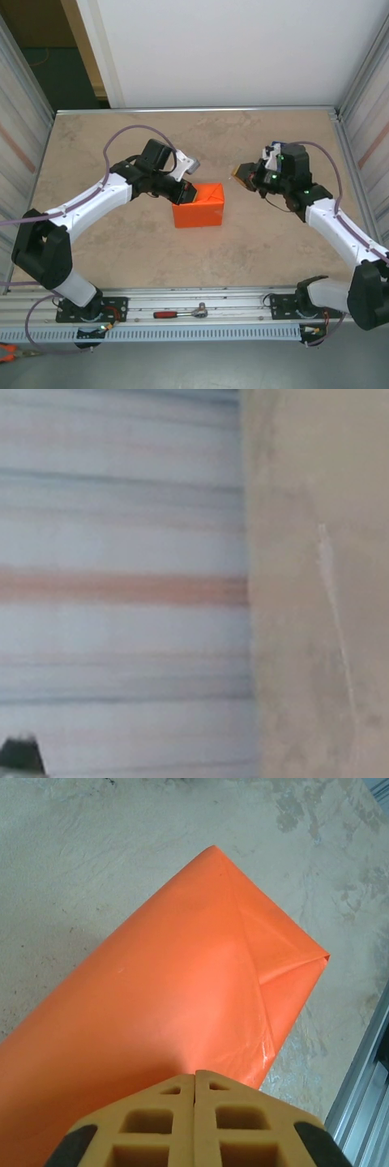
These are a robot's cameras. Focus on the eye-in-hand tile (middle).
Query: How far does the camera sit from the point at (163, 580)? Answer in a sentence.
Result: Measured from the camera, the point at (163, 580) is 837mm away.
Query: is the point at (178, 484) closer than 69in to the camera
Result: yes
